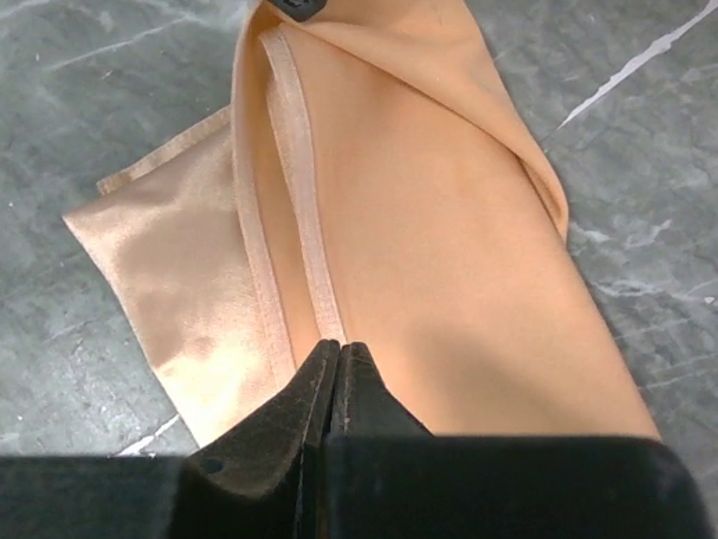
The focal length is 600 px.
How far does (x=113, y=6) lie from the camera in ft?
0.80

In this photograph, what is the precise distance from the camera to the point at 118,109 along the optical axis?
0.772 feet

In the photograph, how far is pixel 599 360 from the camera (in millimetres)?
201

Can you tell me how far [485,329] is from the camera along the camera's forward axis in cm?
20.8

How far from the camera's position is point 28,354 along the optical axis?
0.22m

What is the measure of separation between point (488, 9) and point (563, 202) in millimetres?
85

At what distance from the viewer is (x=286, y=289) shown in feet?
0.69

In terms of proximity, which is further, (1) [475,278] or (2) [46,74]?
(2) [46,74]

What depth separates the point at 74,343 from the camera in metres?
0.22

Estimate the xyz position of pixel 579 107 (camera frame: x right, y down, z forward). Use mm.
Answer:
(84, -62, 229)

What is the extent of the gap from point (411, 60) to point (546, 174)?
0.203 feet

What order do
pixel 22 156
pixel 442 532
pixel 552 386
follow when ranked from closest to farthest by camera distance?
1. pixel 442 532
2. pixel 552 386
3. pixel 22 156

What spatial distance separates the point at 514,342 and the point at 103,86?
0.18m

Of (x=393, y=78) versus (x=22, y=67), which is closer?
(x=393, y=78)

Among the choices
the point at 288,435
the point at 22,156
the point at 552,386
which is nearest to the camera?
the point at 288,435

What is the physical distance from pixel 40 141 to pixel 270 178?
3.78 inches

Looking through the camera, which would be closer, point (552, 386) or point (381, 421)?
point (381, 421)

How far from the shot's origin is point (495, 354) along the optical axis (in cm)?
20.6

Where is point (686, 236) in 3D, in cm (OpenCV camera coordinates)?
(12.1, -1.2, 21.9)

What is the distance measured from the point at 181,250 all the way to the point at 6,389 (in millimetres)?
83

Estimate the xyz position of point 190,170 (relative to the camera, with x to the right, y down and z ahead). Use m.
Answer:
(-0.060, -0.035, 0.216)

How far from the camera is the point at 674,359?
0.21 m

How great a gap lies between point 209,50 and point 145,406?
0.453 feet
